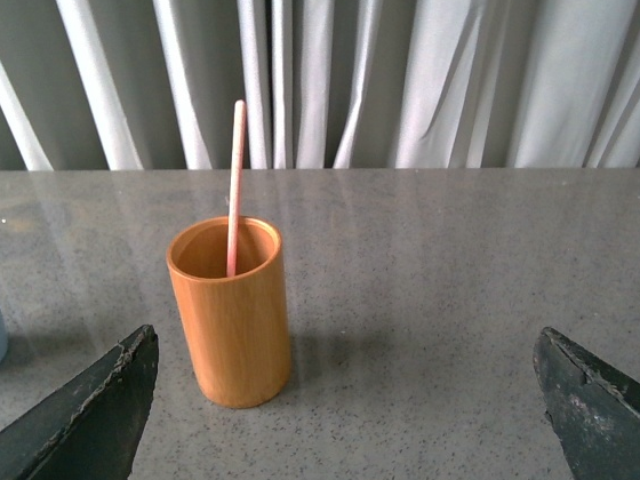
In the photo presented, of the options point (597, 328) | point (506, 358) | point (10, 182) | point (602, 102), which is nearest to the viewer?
point (506, 358)

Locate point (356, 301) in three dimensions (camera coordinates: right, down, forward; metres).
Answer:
(0.036, 0.062, 0.460)

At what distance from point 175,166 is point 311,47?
12.00 inches

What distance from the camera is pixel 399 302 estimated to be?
0.459 m

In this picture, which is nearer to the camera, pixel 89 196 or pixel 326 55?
pixel 326 55

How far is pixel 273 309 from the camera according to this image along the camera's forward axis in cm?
32.1

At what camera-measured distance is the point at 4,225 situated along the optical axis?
0.582 metres

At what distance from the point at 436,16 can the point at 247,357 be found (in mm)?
486

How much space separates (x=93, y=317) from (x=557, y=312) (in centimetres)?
45.4

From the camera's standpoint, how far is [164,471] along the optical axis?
0.314 metres

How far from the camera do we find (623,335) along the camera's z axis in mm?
420

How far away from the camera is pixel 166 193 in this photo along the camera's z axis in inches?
25.57

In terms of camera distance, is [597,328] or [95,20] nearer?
[597,328]

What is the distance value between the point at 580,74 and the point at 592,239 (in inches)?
9.07

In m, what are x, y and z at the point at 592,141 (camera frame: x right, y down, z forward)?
(0.403, -0.146, 0.676)

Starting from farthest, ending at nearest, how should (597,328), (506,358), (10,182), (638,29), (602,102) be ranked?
(10,182) > (602,102) > (638,29) > (597,328) > (506,358)

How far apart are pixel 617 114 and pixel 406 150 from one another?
0.294m

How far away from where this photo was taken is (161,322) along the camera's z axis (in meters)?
0.435

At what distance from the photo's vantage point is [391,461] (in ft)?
1.054

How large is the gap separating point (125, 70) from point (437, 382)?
1.906 feet

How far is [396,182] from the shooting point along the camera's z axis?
0.674m

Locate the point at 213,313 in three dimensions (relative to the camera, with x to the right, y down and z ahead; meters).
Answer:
(-0.071, 0.049, 0.300)

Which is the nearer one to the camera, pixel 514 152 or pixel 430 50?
pixel 430 50
